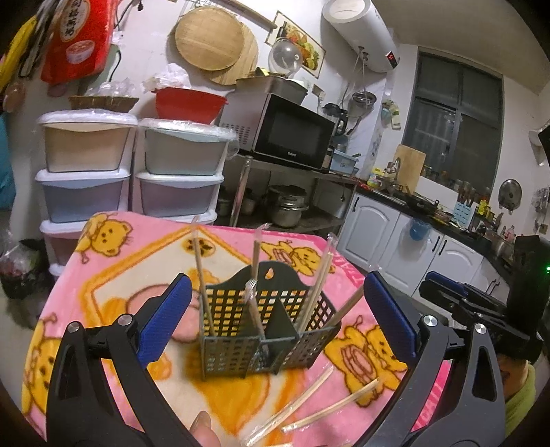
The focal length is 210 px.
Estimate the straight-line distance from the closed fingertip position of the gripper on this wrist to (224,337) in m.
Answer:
0.120

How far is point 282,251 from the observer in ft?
2.103

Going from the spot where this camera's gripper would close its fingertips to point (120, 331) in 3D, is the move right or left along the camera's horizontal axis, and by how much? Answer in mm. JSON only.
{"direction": "left", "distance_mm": 58}

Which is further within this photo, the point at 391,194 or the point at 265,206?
the point at 391,194

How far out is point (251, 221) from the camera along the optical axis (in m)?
1.143

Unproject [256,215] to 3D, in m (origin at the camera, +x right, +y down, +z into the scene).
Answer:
(-0.107, -0.021, 1.233)

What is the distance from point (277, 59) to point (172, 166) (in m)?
0.949

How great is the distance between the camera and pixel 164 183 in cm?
60.4

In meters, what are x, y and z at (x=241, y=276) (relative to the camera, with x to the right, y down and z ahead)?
(-0.041, 0.071, 0.253)

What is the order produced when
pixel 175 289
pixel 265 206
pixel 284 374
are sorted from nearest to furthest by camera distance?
pixel 175 289
pixel 284 374
pixel 265 206

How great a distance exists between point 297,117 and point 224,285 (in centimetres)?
80.6

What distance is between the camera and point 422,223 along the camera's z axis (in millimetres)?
1273

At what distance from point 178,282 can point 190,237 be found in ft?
1.625

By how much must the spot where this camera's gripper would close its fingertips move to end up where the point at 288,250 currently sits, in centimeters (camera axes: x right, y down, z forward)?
(4.4, 6.3, 52.6)

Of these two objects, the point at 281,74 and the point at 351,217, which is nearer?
the point at 281,74

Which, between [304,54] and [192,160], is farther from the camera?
[304,54]

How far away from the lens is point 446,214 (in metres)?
1.407

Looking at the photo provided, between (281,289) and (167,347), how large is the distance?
7.70 inches

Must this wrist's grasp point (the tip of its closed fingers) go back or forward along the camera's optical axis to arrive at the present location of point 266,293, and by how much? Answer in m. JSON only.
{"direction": "forward", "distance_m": 0.148}

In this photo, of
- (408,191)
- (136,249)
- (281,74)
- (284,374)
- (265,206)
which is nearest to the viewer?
(284,374)

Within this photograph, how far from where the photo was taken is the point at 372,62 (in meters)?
1.392

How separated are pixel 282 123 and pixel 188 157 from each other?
412 millimetres

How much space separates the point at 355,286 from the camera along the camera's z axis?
54.8 centimetres

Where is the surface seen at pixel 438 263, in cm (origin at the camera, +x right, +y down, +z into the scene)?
(125.4, 33.8, 124.1)

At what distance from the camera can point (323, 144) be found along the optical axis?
3.206 ft

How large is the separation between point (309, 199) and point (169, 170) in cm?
144.4

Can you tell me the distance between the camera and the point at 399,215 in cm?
145.0
